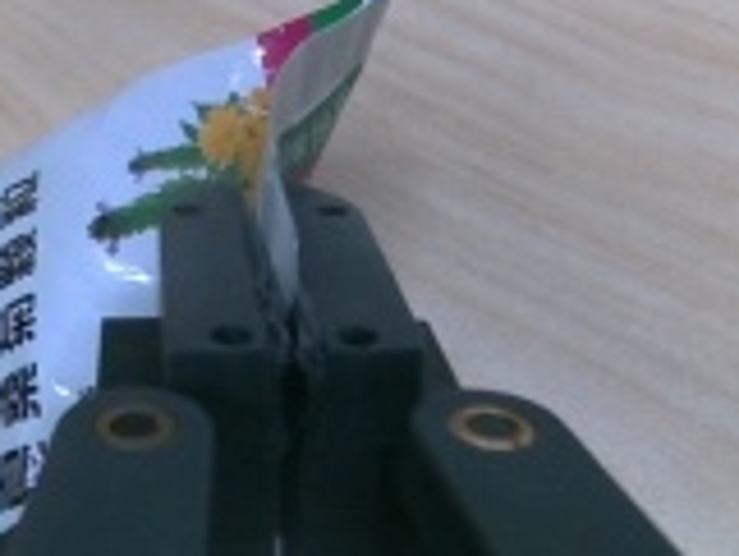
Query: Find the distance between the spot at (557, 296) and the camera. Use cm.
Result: 13.0 cm
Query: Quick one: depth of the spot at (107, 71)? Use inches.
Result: 5.7 in
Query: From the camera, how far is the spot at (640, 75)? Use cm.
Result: 14.5 cm
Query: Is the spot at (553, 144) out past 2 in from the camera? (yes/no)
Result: Yes
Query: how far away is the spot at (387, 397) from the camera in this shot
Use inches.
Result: 3.1 in
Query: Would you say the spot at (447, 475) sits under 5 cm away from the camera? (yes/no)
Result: No
